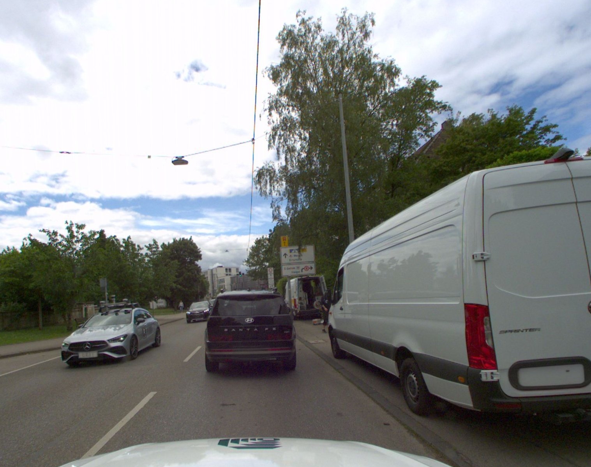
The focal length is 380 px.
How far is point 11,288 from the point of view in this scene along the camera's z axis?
21.6 m

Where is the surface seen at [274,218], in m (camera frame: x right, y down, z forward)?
(-1.40, -0.83, 23.54)

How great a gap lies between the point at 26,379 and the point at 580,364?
9472 millimetres

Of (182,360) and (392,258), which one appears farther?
(182,360)

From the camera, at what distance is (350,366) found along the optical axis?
7790 millimetres

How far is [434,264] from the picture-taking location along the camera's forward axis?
423cm

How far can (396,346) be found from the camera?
5045mm

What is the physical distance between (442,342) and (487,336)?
0.57 metres

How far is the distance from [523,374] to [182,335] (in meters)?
14.4

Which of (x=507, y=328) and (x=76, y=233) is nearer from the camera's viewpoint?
(x=507, y=328)

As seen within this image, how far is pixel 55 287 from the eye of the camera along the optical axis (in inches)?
760

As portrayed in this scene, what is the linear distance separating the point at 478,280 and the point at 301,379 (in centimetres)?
417

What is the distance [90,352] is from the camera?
8.98m

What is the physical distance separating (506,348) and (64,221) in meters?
21.6

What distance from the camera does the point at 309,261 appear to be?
74.0 feet

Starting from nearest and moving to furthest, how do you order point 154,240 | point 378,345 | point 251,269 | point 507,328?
point 507,328
point 378,345
point 154,240
point 251,269

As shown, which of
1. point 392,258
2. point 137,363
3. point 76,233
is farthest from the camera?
point 76,233

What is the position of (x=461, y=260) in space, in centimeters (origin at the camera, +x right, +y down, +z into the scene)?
(149, 27, 373)

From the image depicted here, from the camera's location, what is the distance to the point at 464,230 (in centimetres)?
377

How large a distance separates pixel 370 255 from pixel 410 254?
1.59 m

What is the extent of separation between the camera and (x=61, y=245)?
20.2 meters

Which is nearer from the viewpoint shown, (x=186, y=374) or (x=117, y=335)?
(x=186, y=374)

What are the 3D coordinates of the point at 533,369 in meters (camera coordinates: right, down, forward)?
(2.03, 1.18, 3.44)
